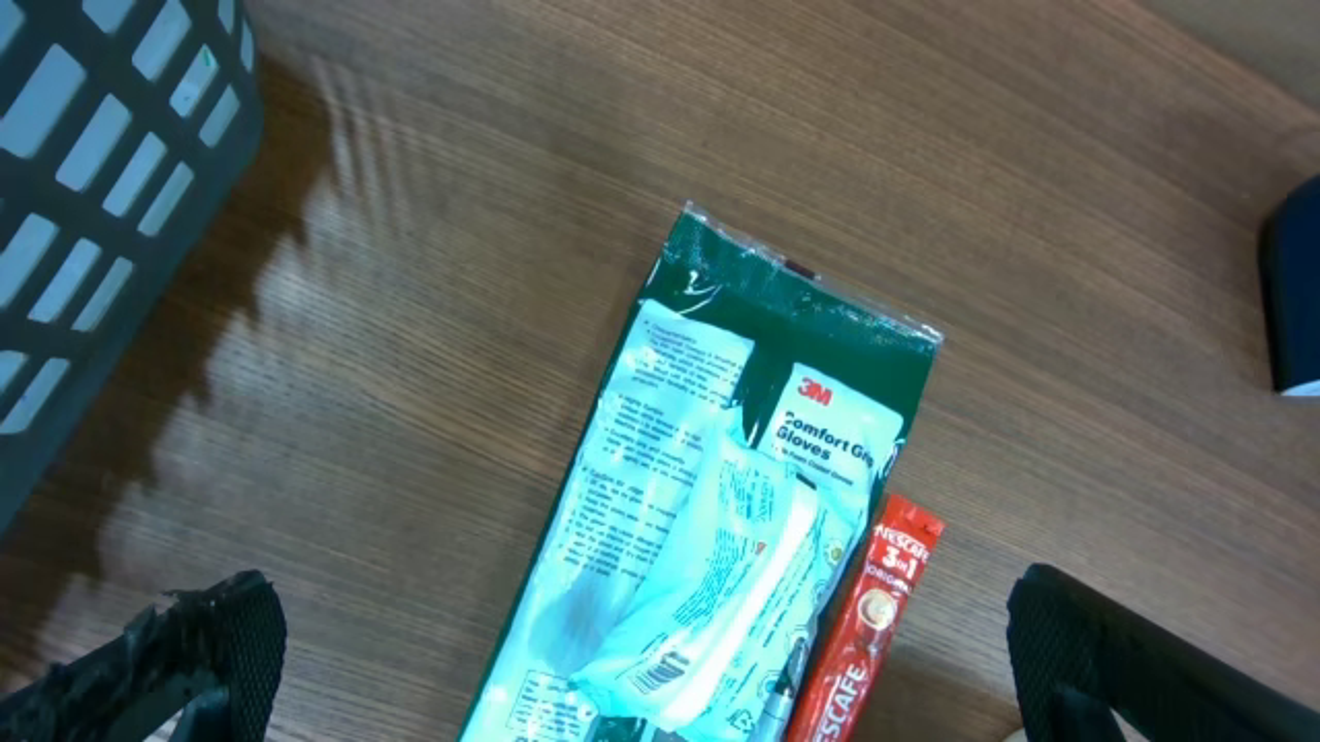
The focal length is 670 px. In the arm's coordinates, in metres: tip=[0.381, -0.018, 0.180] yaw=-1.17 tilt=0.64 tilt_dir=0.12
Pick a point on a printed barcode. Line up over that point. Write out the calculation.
Printed barcode: at (671, 668)
Spot straight below the gripper: (570, 523)
Offset right in the image ≈ 0.035 m
Offset up in the image ≈ -0.050 m
Image right, in the arm's axes = (cos(yaw), sin(yaw)) = (cos(-1.17), sin(-1.17)) = (0.390, -0.921)
Image up, in the arm's axes = (-sin(yaw), cos(yaw)) = (0.921, 0.390)
Move = offset right * image right + offset up * image up = 0.035 * (0.390, -0.921) + (-0.050) * (0.921, 0.390) = (-0.032, -0.052) m
New position = tip + move = (0.381, -0.018) + (-0.032, -0.052) = (0.349, -0.070) m
Distance to move = sqrt((-0.032)^2 + (-0.052)^2) = 0.061 m
Already lined up (within 0.02 m)? 0.061 >= 0.02, so no
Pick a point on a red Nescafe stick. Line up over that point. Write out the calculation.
Red Nescafe stick: at (910, 528)
Spot straight below the gripper: (570, 523)
Offset right in the image ≈ 0.154 m
Offset up in the image ≈ -0.005 m
Image right, in the arm's axes = (cos(yaw), sin(yaw)) = (cos(-1.17), sin(-1.17)) = (0.390, -0.921)
Image up, in the arm's axes = (-sin(yaw), cos(yaw)) = (0.921, 0.390)
Move = offset right * image right + offset up * image up = 0.154 * (0.390, -0.921) + (-0.005) * (0.921, 0.390) = (0.055, -0.144) m
New position = tip + move = (0.381, -0.018) + (0.055, -0.144) = (0.436, -0.162) m
Distance to move = sqrt(0.055^2 + (-0.144)^2) = 0.154 m
Already lined up (within 0.02 m)? 0.154 >= 0.02, so no
